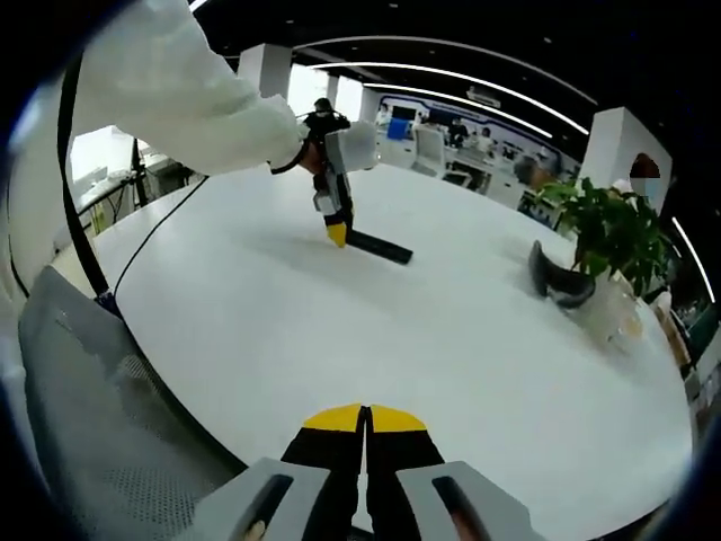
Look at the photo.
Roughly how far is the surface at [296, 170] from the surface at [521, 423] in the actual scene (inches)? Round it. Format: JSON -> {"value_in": 37}
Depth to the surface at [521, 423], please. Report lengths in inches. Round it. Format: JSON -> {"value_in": 8}
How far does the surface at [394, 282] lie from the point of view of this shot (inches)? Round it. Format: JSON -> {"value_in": 14}
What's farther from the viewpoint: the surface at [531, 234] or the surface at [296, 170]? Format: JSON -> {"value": "surface at [296, 170]"}
